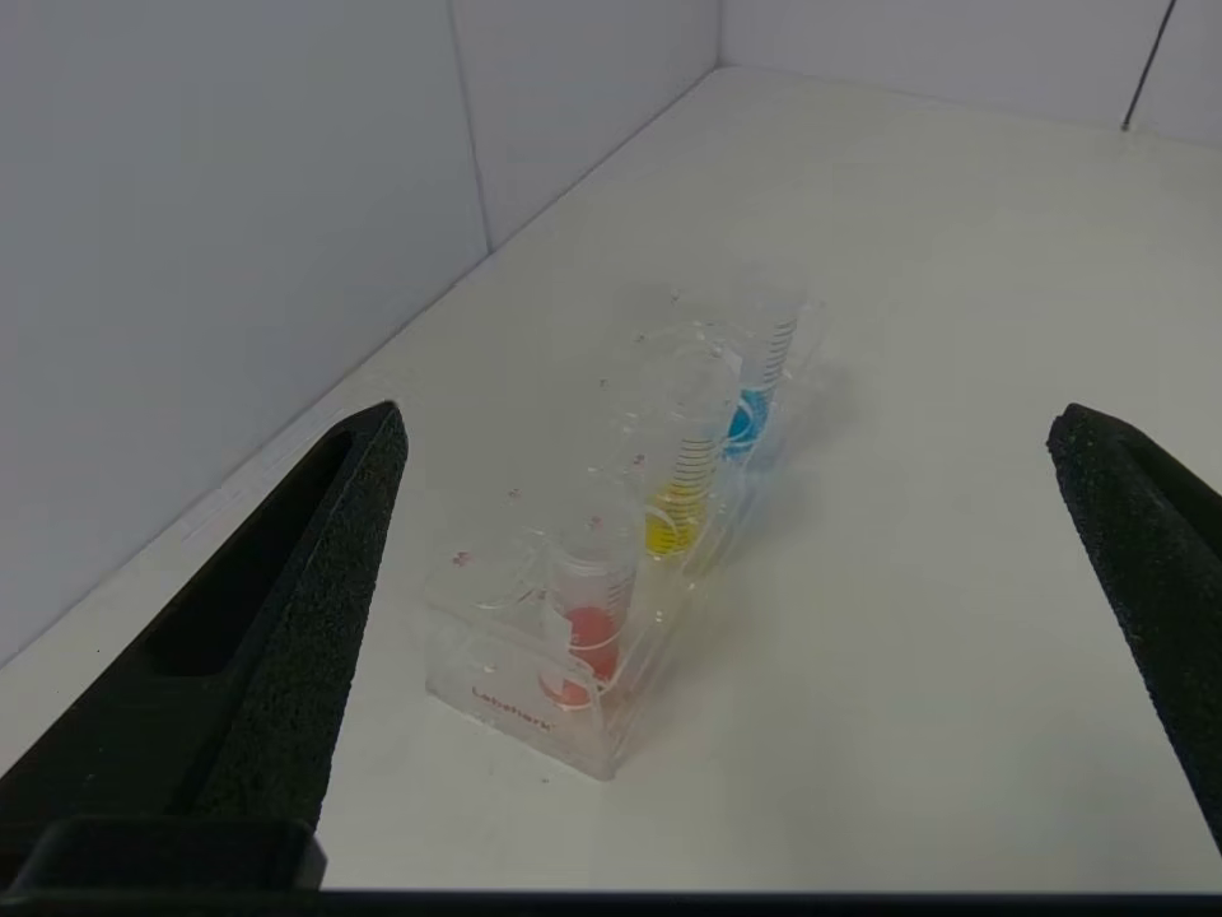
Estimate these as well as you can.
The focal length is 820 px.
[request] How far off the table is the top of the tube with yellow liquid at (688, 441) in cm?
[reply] 6.8 centimetres
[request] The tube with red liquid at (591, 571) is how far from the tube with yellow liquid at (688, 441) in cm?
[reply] 12.0 centimetres
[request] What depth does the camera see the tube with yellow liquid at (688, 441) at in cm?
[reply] 36.5 centimetres
